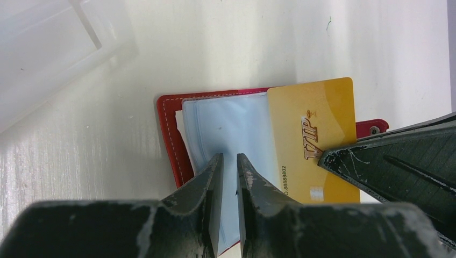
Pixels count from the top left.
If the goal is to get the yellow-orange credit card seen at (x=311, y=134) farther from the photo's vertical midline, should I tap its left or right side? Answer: Left.
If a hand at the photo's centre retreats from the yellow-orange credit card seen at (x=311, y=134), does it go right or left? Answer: Left.
